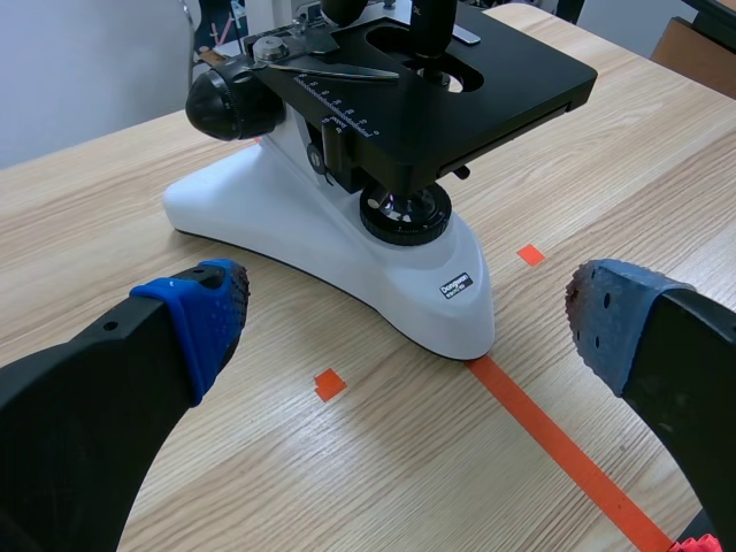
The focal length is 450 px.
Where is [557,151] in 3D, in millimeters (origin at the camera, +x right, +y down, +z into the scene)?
(205, -148, 499)

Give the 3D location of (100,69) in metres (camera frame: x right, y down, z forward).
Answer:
(-0.724, -0.574, 1.193)

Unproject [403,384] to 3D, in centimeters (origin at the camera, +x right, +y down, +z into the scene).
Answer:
(2.2, 7.2, 32.4)

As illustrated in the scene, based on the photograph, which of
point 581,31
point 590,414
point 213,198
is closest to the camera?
point 590,414

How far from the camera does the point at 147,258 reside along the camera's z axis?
388 mm

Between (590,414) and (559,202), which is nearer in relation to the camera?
(590,414)

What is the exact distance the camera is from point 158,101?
1.38m

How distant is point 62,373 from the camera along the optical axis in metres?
0.07

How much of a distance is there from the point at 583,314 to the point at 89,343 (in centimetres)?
10.4

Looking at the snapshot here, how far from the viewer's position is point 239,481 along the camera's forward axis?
0.28m

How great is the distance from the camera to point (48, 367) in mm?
64

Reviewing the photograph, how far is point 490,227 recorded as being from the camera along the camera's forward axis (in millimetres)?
423

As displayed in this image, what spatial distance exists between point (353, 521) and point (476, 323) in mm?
148

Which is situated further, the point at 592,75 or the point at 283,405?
the point at 283,405

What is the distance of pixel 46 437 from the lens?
0.208ft

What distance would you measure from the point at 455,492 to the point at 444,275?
0.456 feet

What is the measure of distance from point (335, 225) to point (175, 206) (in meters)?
0.15

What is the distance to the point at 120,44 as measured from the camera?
1.22 m

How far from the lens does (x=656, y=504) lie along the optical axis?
27.9cm

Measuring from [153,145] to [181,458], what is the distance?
0.35 metres

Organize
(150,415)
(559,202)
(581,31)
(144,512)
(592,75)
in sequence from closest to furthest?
(150,415), (592,75), (144,512), (559,202), (581,31)

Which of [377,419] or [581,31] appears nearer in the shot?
[377,419]

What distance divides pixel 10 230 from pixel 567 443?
1.617ft
